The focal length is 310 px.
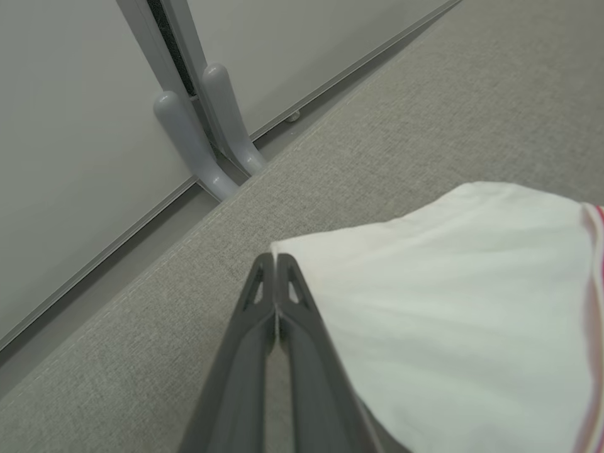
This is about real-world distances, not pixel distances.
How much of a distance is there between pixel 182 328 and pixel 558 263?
0.187 metres

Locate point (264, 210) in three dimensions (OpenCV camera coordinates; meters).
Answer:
(-0.022, -0.009, 0.186)

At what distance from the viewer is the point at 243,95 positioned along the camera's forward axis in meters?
0.510

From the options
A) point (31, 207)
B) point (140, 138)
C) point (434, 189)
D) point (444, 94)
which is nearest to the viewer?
point (434, 189)

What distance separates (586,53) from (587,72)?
0.084ft

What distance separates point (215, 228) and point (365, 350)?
10.9cm

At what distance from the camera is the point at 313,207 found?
0.180 metres

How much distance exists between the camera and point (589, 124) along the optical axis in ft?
0.664

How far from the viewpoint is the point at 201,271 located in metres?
0.169

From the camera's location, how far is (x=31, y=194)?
0.338 meters

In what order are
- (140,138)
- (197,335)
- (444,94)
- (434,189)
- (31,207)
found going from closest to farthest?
(197,335)
(434,189)
(444,94)
(31,207)
(140,138)

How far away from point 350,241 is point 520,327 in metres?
0.084

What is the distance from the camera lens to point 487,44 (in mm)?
247

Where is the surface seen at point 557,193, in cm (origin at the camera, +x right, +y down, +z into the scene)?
(14.2, -1.8, 17.4)

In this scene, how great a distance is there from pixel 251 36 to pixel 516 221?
0.439m

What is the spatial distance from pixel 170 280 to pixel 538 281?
186 mm

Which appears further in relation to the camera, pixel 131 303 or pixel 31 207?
pixel 31 207

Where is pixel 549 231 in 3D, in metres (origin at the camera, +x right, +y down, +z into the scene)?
(0.125, 0.002, 0.157)

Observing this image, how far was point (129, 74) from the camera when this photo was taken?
354mm

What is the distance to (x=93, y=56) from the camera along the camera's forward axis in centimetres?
31.3

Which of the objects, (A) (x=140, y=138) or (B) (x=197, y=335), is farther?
(A) (x=140, y=138)

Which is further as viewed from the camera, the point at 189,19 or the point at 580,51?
the point at 189,19

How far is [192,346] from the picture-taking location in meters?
0.146
